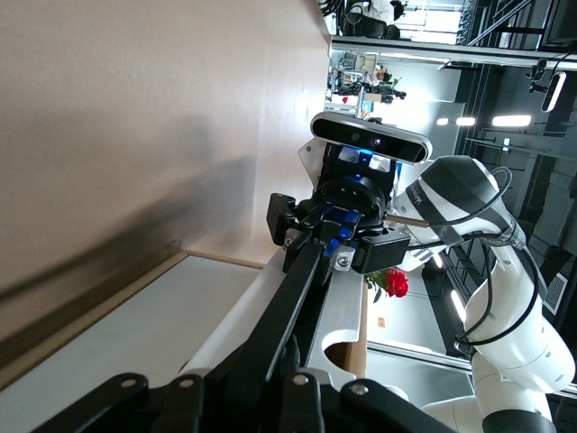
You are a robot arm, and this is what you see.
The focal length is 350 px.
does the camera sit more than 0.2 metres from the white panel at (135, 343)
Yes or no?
yes
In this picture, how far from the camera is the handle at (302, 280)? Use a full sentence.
The camera sees the handle at (302, 280) at a depth of 0.192 metres.
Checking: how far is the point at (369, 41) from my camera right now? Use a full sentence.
Along the camera's viewing axis, the point at (369, 41) is 1.251 metres out.
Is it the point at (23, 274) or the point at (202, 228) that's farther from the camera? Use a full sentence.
Of the point at (23, 274) and the point at (202, 228), the one sitting further away is the point at (202, 228).
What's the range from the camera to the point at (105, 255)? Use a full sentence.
Measured from the camera, the point at (105, 255) is 0.271 metres away.
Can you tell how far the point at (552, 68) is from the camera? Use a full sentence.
In camera coordinates, the point at (552, 68) has a depth of 1.161 metres.
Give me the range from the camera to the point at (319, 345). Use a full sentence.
The camera sees the point at (319, 345) at a depth of 0.193 metres.
